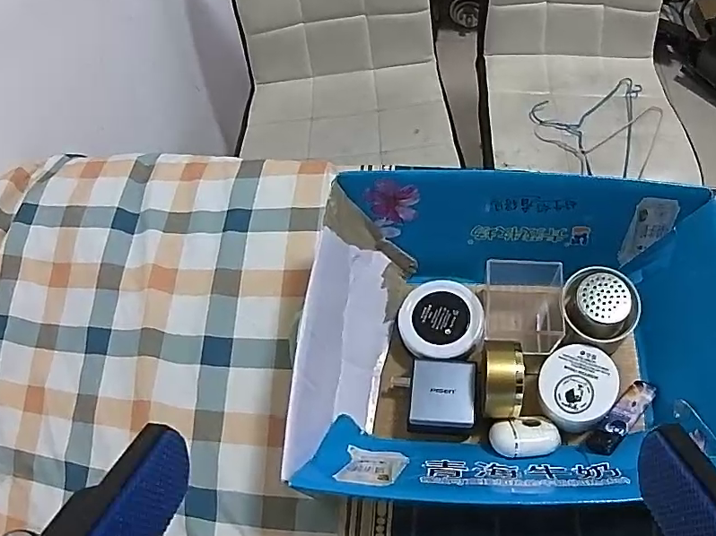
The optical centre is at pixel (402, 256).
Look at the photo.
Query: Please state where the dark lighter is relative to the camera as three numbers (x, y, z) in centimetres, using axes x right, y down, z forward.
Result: [17.7, 12.7, 42.4]
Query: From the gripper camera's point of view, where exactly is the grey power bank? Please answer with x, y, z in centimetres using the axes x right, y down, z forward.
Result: [2.7, 10.5, 44.0]
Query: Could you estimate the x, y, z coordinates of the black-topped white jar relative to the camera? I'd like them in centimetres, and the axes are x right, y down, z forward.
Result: [2.6, 4.6, 47.8]
